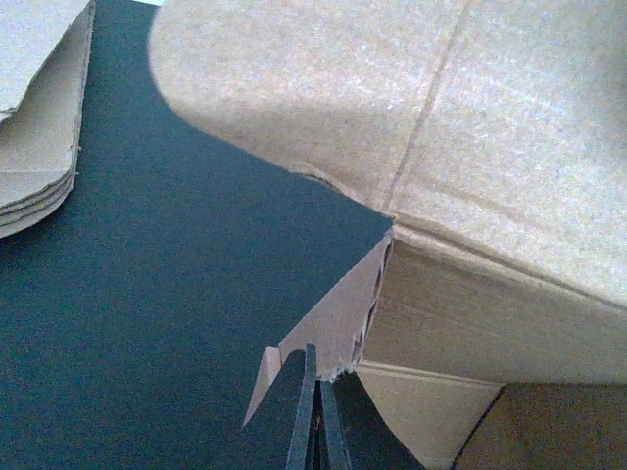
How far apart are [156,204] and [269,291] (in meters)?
0.091

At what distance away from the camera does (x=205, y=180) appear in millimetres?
267

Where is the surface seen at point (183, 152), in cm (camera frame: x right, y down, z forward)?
(-9.5, -6.2, 27.9)

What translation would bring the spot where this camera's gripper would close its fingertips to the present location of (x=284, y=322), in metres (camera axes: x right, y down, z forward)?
(-0.017, 0.014, 0.118)

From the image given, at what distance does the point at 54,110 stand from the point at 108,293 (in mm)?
136

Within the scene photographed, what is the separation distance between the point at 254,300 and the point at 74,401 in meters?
0.094

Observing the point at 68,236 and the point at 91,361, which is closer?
the point at 91,361

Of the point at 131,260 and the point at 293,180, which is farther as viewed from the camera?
the point at 293,180

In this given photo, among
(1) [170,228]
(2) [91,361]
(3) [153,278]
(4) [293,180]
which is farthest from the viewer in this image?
(4) [293,180]

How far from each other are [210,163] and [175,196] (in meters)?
0.044

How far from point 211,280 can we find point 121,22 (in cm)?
31.1

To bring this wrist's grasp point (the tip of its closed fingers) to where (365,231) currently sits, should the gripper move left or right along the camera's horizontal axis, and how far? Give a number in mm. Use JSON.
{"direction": "right", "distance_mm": 37}

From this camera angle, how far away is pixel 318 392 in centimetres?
7.0

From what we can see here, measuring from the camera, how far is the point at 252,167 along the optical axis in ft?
0.956

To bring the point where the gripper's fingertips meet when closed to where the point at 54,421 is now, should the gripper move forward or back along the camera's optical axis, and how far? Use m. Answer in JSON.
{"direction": "forward", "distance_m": 0.056}

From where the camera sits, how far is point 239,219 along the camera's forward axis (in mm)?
253

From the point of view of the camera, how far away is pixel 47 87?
0.252 metres

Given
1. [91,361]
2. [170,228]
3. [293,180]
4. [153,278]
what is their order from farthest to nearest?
[293,180] > [170,228] > [153,278] > [91,361]

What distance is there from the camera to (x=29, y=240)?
19.7 centimetres

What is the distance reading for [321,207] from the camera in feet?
0.940

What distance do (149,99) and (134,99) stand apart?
0.036 feet

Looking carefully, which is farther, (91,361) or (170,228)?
(170,228)

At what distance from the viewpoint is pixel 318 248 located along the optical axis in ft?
0.848

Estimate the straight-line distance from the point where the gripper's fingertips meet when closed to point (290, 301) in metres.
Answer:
0.130

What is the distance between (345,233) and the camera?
0.276 m

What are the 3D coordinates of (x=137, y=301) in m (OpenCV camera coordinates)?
(-0.090, 0.032, 0.195)

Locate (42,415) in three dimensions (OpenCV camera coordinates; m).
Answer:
(-0.108, 0.071, 0.152)
